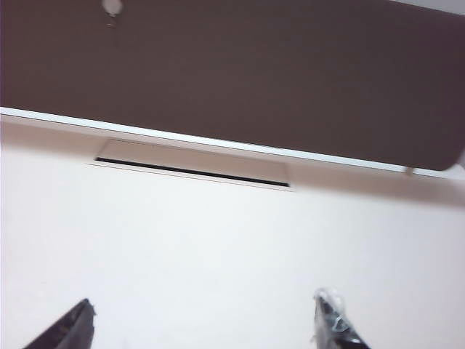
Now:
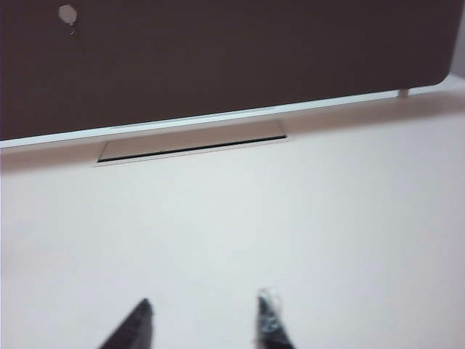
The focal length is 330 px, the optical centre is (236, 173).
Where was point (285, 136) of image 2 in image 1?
[288, 184]
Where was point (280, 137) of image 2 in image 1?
[283, 184]
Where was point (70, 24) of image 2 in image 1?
[111, 14]
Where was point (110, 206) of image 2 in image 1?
[99, 215]
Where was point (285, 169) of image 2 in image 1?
[283, 223]
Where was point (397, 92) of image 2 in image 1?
[402, 168]
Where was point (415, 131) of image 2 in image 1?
[413, 215]
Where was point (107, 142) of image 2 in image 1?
[109, 140]
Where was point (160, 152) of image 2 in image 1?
[162, 167]
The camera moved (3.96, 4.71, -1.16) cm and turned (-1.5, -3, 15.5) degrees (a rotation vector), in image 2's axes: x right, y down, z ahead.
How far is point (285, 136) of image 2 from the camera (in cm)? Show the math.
Same point in image 1: (288, 184)
Lens distortion: small
With the camera's turn undone = (288, 184) rotated by (1.5, 3, -15.5) degrees = (306, 159)
Disparity in y = 159 - 136 = 23 px
Pixels from centre = 159 - 173 = -14 px
Depth = (focal length * move down - pixels from centre * move ahead) / disparity = (330 * 4.71 - (-14) * (-1.16)) / 23 = (1554.3 - 16.24) / 23 = 1538.06 / 23 = 66.9 cm
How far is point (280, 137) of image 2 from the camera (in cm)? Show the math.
Same point in image 1: (283, 184)
Lens distortion: small
With the camera's turn undone = (283, 184) rotated by (1.5, 3, -15.5) degrees = (301, 160)
Disparity in y = 160 - 137 = 23 px
Pixels from centre = 160 - 173 = -13 px
Depth = (focal length * move down - pixels from centre * move ahead) / disparity = (330 * 4.71 - (-13) * (-1.16)) / 23 = (1554.3 - 15.08) / 23 = 1539.22 / 23 = 66.9 cm
